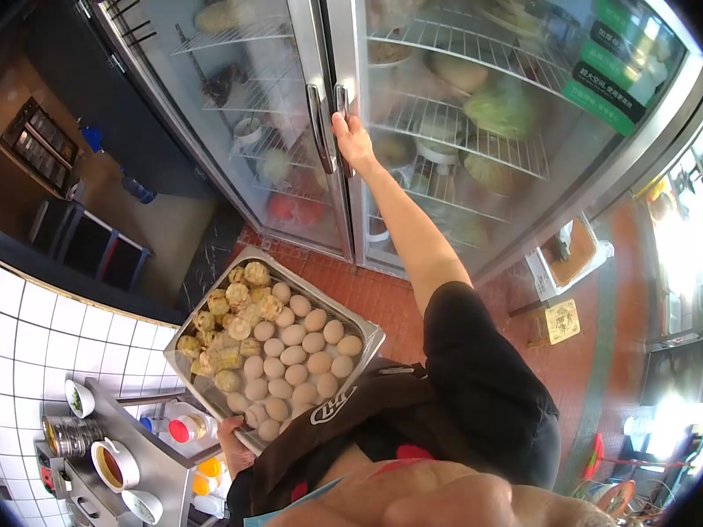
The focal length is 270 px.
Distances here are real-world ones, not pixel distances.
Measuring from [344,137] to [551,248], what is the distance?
3.448 feet

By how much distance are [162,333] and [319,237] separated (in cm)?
97.8

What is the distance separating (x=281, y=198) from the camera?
1291mm

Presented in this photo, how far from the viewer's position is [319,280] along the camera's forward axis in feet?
4.788

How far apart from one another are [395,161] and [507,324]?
1.125m

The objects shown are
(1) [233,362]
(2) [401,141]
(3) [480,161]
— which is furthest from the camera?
(2) [401,141]

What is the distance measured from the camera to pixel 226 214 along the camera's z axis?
1.572 metres

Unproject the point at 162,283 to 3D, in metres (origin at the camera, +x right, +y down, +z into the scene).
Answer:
(-1.339, 0.152, 1.581)

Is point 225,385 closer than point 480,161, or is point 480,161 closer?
point 225,385

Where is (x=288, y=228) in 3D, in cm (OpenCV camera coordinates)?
(-32.8, -18.4, 137.8)

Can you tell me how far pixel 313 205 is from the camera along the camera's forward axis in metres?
1.322

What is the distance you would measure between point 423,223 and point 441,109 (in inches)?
19.69

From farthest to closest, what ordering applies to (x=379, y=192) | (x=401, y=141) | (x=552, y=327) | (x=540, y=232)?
1. (x=552, y=327)
2. (x=401, y=141)
3. (x=540, y=232)
4. (x=379, y=192)

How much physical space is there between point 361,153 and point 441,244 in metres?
0.197

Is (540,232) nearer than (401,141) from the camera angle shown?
Yes

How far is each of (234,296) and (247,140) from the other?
0.725 meters

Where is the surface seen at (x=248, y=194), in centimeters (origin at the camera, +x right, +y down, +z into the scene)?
(-49.4, -33.2, 120.5)

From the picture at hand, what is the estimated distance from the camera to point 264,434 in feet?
1.384

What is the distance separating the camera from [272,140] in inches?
38.17

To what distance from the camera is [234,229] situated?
1.558m

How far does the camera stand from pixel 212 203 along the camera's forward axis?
5.131ft

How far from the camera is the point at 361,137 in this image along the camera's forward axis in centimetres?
43.2

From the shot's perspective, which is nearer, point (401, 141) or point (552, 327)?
point (401, 141)
